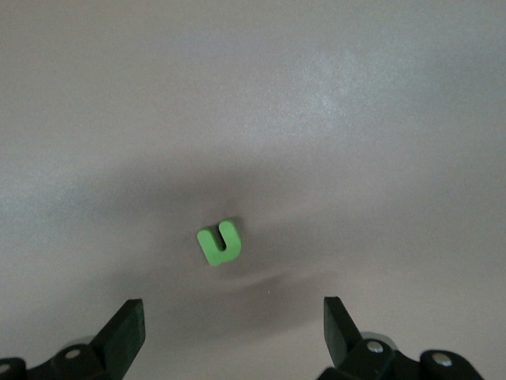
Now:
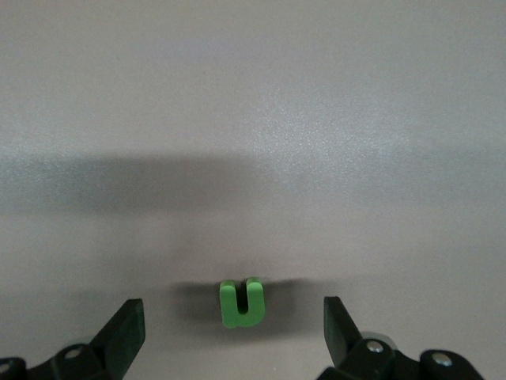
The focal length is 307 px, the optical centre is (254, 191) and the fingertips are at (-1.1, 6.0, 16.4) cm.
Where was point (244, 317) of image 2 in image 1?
[225, 252]
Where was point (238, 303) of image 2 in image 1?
[216, 243]
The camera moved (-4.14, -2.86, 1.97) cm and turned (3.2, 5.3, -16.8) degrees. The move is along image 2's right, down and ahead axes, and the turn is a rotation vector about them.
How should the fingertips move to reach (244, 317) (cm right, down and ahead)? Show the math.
Same point in image 1: (225, 252)
Lens distortion: small
With the camera's turn undone = (225, 252) rotated by (-3.2, -5.3, 16.8) degrees = (176, 255)
Parallax in x = 176 - 244 = -68 px
Pixels from centre = 176 - 254 = -78 px
Depth = (focal length * move right - pixels from centre * move ahead) / parallax = (307 * (-4.14) - (-78) * 1.97) / (-68) = (-1270.98 - (-153.66)) / (-68) = -1117.32 / (-68) = 16.4 cm
Right of the camera = (x - centre x) * depth / focal length = (244 - 254) * 16.4 / 307 = -0.5 cm
Down from the camera = (y - centre y) * depth / focal length = (317 - 191) * 16.4 / 307 = 6.7 cm
From the fingertips = (right, down, depth) - fingertips = (-0.5, 6.7, 16.4) - (-1.1, 6.0, 16.4) = (0.6, 0.7, 0.0) cm
Between the fingers? yes
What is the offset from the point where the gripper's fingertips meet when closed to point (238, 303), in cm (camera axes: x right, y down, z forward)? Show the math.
Same point in image 1: (216, 243)
Lens distortion: small
With the camera's turn undone = (216, 243) rotated by (-3.2, -5.3, 16.8) degrees = (170, 244)
Parallax in x = 170 - 238 = -68 px
Pixels from centre = 170 - 254 = -84 px
Depth = (focal length * move right - pixels from centre * move ahead) / parallax = (307 * (-4.14) - (-84) * 1.97) / (-68) = (-1270.98 - (-165.48)) / (-68) = -1105.5 / (-68) = 16.3 cm
Right of the camera = (x - centre x) * depth / focal length = (238 - 254) * 16.3 / 307 = -0.8 cm
Down from the camera = (y - centre y) * depth / focal length = (303 - 191) * 16.3 / 307 = 5.9 cm
From the fingertips = (right, down, depth) - fingertips = (-0.8, 5.9, 16.3) - (-1.1, 6.0, 16.4) = (0.3, -0.1, -0.1) cm
Between the fingers? yes
